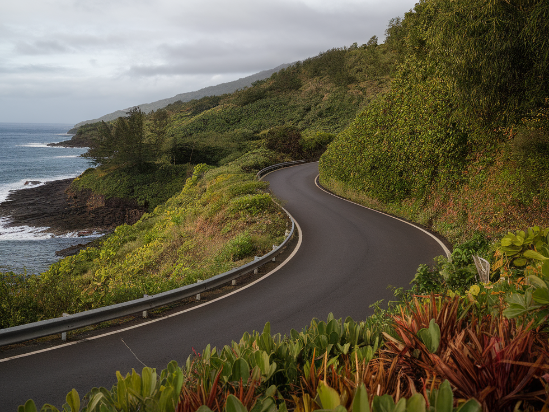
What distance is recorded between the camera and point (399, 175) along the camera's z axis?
19.6 m

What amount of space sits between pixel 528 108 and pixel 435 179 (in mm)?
6937

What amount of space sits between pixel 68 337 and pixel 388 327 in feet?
19.4

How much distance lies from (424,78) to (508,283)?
55.1 feet

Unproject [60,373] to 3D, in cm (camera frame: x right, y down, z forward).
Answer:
(-321, 251, 575)

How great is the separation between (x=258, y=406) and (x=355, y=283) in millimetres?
8623

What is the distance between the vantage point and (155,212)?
106 feet

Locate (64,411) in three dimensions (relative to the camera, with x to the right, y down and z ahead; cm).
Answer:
(-142, 139, 259)

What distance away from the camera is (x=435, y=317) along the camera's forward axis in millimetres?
3380

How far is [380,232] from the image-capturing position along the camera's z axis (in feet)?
53.5

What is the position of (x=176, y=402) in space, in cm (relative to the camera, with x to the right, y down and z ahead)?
(-62, 124, 245)

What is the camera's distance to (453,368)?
2.64m

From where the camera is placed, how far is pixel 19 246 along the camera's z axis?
29.1 m

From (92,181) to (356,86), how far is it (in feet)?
139

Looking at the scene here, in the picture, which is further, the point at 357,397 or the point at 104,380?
the point at 104,380

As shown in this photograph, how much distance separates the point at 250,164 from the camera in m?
35.6

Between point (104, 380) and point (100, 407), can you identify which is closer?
point (100, 407)

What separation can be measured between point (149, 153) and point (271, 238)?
1331 inches

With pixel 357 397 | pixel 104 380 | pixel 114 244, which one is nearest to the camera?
pixel 357 397

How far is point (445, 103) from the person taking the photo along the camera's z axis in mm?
16693

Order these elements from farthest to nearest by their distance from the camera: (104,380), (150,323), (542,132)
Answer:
(542,132) → (150,323) → (104,380)

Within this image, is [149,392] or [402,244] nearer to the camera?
[149,392]

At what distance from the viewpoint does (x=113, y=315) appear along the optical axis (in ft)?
24.6
